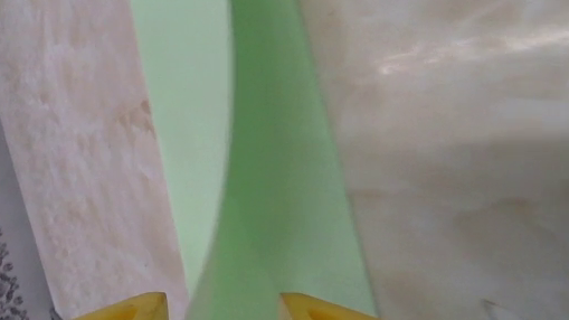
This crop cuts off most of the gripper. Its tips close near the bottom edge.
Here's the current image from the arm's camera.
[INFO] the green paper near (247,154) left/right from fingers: Right: 1.0 centimeters
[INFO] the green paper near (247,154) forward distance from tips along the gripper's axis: 8.0 centimeters
